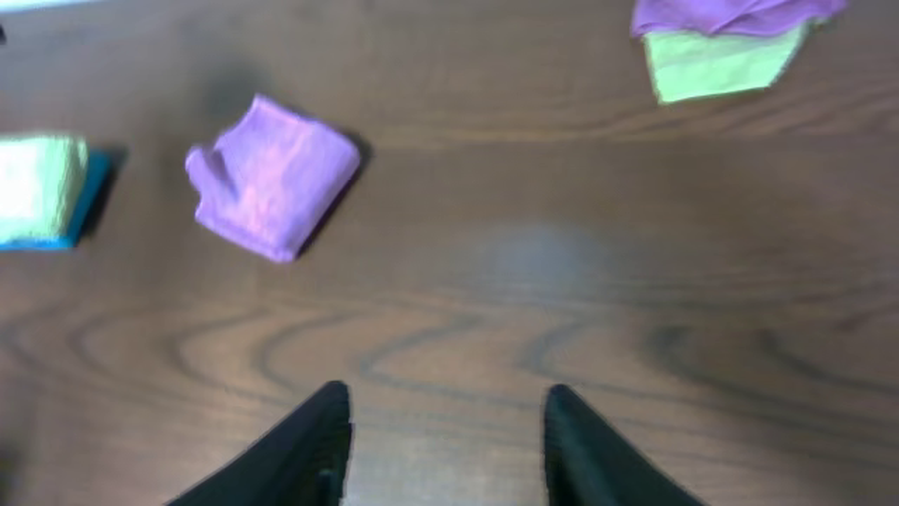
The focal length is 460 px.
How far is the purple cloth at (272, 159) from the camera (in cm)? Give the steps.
True size ≈ 14.6 cm
Edge pixels: (222, 236), (302, 116)
Size in the image = √((302 − 222)² + (236 − 116)²) = 144 px
Distance from the camera = focal length × true size / size in the image = 460 × 14.6 / 144 = 46.6 cm
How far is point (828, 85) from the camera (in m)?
0.416
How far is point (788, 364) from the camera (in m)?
0.322
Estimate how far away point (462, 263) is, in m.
0.406
